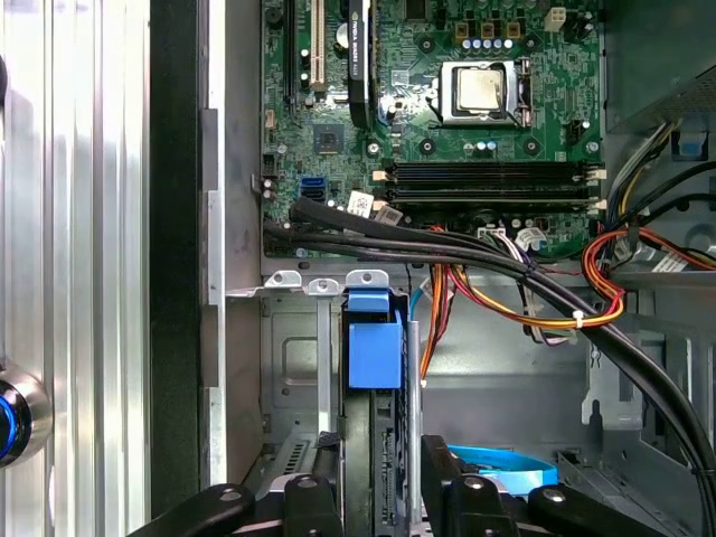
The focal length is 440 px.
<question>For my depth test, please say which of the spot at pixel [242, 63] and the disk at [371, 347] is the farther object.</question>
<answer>The spot at pixel [242, 63]</answer>
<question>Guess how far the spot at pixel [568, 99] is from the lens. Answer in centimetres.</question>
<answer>31.6 cm</answer>
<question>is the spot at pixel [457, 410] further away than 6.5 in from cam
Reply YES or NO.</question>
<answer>YES</answer>
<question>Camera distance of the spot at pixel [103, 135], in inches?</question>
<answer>13.5 in</answer>
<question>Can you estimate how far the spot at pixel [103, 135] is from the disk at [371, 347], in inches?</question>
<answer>11.7 in</answer>
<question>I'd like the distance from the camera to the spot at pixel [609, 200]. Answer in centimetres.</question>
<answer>31.0 cm</answer>
